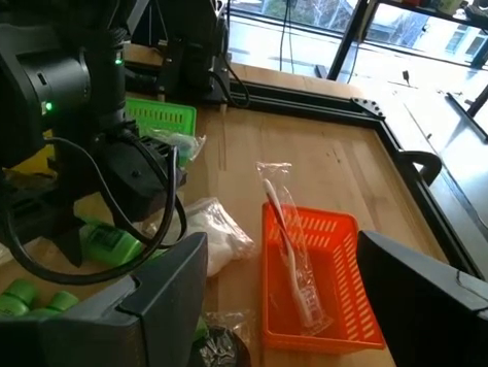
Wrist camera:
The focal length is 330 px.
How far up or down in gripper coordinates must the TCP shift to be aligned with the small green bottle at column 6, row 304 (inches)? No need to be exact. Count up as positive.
-5
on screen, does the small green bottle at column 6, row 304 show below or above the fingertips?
Below.
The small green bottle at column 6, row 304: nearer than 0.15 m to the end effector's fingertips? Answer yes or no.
No.
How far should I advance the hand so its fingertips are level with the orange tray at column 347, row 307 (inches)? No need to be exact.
7
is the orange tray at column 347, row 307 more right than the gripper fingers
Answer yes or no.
Yes.
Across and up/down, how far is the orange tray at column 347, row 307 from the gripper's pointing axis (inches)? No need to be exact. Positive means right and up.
3, -7
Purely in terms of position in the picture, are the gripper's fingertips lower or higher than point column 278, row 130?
Lower.
